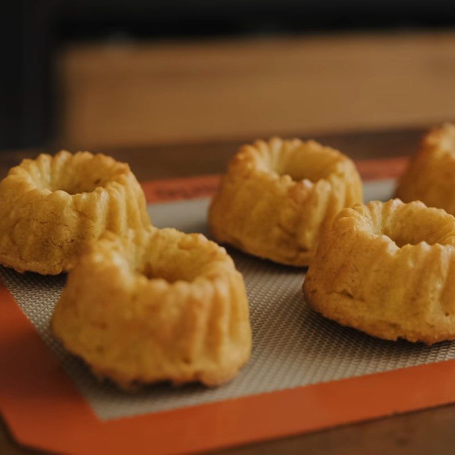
Query: Let me know the depth of the golden brown cake at (156, 309).
Result: 628 mm
Query: Give me the width of the golden brown cake at (156, 309), please.
Result: 90 mm
